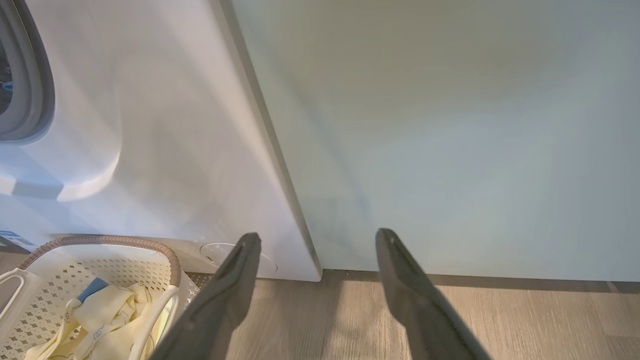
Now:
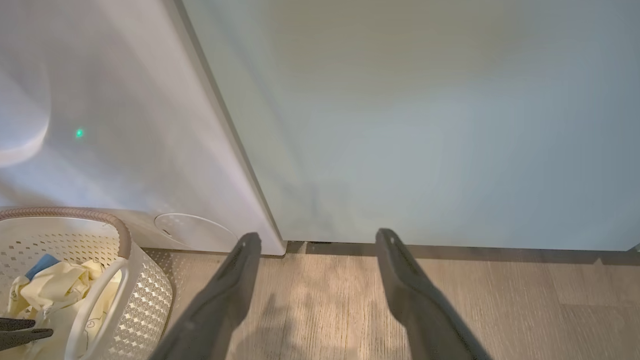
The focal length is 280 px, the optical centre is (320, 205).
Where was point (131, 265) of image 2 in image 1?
[180, 292]
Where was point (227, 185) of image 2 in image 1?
[273, 218]
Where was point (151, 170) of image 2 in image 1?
[204, 204]
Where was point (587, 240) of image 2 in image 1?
[632, 271]
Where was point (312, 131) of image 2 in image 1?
[360, 172]
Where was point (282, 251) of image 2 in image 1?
[318, 277]
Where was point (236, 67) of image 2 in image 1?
[295, 120]
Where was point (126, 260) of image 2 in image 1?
[177, 288]
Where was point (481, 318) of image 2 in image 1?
[523, 350]
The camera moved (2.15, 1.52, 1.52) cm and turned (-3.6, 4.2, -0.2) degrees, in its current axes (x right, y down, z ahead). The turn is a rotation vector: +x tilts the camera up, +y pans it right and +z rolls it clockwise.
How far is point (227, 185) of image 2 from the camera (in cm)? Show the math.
Same point in image 1: (273, 218)
Lens distortion: small
With the camera's turn undone = (273, 218) rotated by (3.6, -4.2, 0.2) degrees = (252, 200)
Disparity in x = 252 − 227 = 25 px
Pixels from centre = 252 − 320 = -68 px
Depth = (focal length × move right − pixels from centre × move ahead) ÷ disparity = (280 × 2.15 − (-68) × 1.52) ÷ 25 = (602 − (-103.36)) ÷ 25 = 705.36 ÷ 25 = 28.2 cm
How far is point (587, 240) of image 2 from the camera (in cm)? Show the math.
Same point in image 1: (632, 271)
Lens distortion: too large to triangulate
Estimated depth ≈ 31.1 cm
